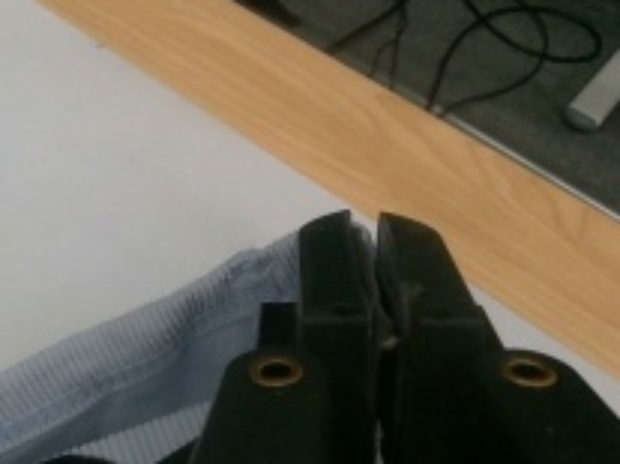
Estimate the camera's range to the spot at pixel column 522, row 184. 33.6cm.
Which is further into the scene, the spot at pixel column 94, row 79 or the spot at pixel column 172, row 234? The spot at pixel column 94, row 79.
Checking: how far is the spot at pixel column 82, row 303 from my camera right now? 24.6cm.
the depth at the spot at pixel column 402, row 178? 32.9cm.
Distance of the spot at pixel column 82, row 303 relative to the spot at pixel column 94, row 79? 12.6cm.
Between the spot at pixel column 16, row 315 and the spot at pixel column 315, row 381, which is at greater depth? The spot at pixel column 16, row 315.
